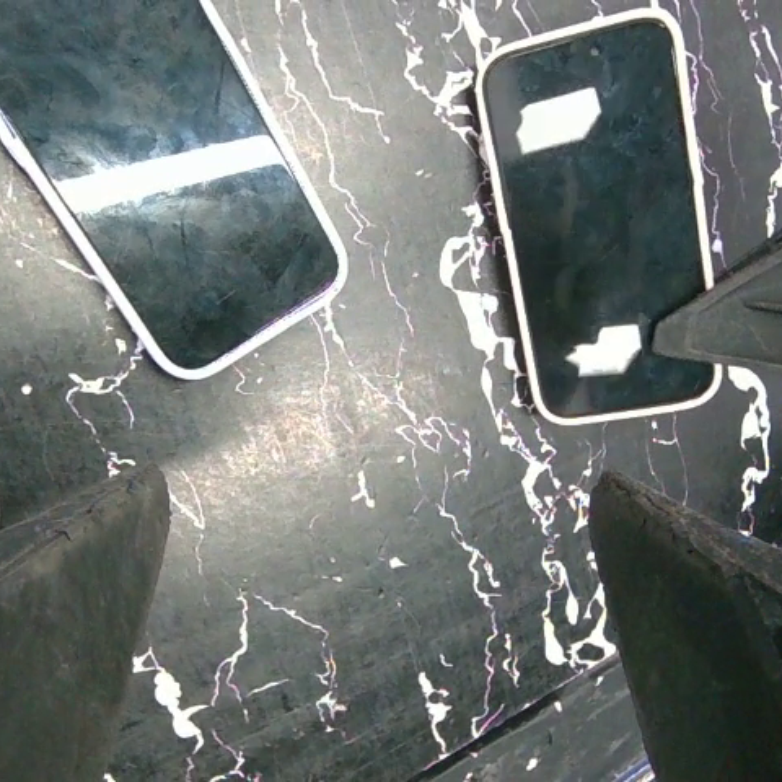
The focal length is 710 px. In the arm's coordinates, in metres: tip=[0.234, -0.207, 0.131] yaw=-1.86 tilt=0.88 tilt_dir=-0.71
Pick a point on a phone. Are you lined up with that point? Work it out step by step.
Phone: at (114, 90)
Spot straight below the gripper: (239, 418)
Gap right in the picture ≈ -0.040 m
Gap up in the picture ≈ 0.104 m
Picture right, in the arm's axes = (cos(yaw), sin(yaw)) = (cos(-1.86), sin(-1.86)) = (-0.285, -0.958)
Picture up, in the arm's axes = (-sin(yaw), cos(yaw)) = (0.958, -0.285)
Move = gap right × picture right + gap up × picture up = -0.040 × (-0.285, -0.958) + 0.104 × (0.958, -0.285) = (0.111, 0.009) m
Target = tip + move = (0.234, -0.207) + (0.111, 0.009) = (0.345, -0.198) m
Distance to move = √(0.111² + 0.009²) = 0.111 m
Lined up (within 0.02 m)? 0.111 ≥ 0.02, so no
